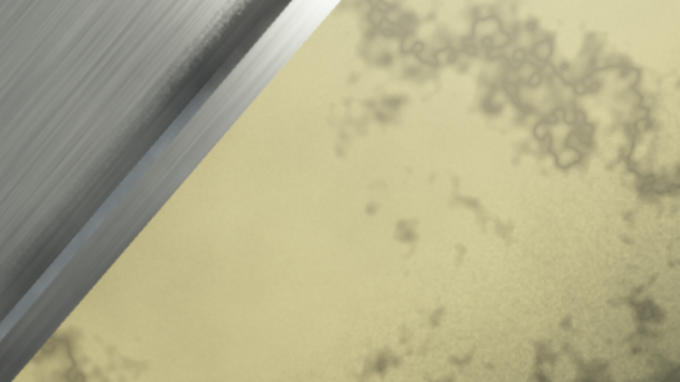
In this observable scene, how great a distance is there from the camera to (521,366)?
0.21 metres

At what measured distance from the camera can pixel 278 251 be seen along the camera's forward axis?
0.20 meters

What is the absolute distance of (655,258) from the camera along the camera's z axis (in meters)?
0.21

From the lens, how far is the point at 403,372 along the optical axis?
0.21m

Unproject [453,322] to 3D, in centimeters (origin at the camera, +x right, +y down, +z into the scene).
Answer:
(2.8, 3.2, 20.7)

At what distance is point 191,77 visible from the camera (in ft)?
0.60

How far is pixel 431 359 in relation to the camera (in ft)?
0.68

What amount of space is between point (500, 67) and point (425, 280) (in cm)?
5.4

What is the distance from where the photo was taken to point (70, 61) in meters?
0.18

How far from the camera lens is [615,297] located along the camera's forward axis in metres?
0.21

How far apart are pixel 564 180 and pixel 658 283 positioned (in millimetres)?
38

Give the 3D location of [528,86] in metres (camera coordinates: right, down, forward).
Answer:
(0.045, -0.025, 0.201)

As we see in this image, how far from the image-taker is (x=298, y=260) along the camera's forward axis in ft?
0.65

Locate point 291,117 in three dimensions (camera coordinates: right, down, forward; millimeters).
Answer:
(-11, -17, 191)
